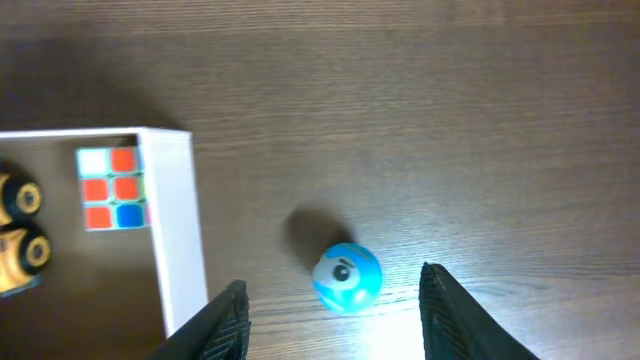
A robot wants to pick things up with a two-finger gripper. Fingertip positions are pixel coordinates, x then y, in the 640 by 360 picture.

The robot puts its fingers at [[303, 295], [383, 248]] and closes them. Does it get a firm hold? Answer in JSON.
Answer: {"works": true}

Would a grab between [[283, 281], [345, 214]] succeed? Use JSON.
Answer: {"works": false, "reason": "slips"}

